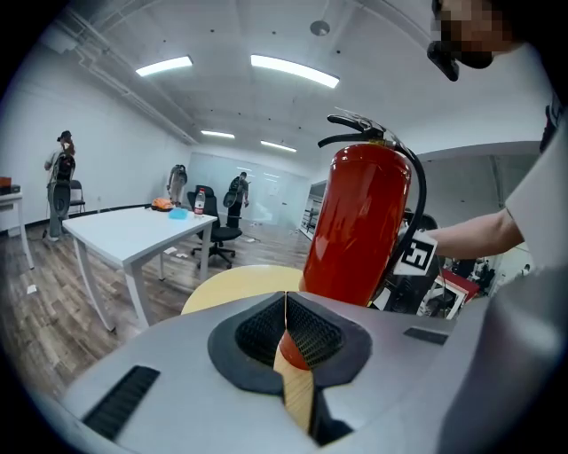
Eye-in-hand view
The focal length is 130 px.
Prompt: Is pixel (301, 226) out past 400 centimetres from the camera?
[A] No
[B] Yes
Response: [B]

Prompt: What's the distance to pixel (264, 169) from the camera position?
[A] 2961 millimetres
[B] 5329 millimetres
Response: [B]

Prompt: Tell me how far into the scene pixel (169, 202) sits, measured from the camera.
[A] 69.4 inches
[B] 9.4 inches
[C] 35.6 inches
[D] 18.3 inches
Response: [C]

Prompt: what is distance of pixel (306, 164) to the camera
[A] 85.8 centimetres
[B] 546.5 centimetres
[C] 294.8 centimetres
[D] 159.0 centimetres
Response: [B]

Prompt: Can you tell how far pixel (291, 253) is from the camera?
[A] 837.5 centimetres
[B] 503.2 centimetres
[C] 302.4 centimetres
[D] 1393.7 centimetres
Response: [C]

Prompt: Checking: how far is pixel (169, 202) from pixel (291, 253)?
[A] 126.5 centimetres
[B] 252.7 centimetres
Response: [B]

